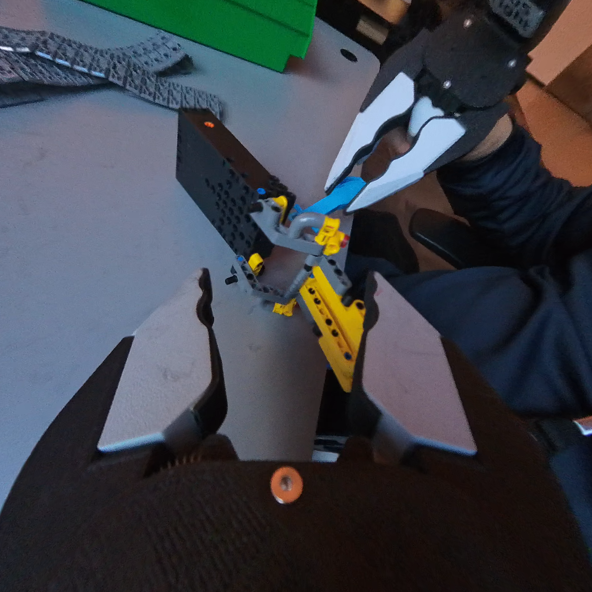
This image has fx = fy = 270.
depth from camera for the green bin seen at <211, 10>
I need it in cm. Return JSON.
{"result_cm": 30.0}
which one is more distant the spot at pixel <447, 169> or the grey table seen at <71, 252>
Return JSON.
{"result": "spot at pixel <447, 169>"}
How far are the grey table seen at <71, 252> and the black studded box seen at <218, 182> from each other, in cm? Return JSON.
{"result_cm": 10.5}
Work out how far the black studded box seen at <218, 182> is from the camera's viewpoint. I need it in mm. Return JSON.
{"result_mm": 185}
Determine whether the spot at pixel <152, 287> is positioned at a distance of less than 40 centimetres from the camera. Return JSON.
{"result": true}
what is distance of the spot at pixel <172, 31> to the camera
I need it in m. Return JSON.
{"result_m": 0.312}
